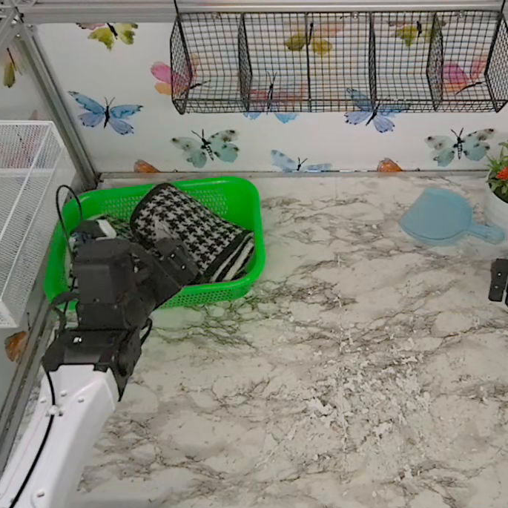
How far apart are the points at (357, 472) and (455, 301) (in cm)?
35.6
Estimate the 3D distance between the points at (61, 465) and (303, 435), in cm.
46.8
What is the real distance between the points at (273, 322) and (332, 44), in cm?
50.7
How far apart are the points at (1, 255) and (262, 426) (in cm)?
46.6
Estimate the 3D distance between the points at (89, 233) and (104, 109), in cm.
51.7
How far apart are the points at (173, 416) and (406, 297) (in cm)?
45.1
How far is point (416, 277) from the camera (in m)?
1.06
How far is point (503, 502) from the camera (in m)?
0.81
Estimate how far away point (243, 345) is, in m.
0.97
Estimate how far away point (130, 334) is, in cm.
60.7
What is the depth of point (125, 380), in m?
0.59
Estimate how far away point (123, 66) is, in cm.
105.6
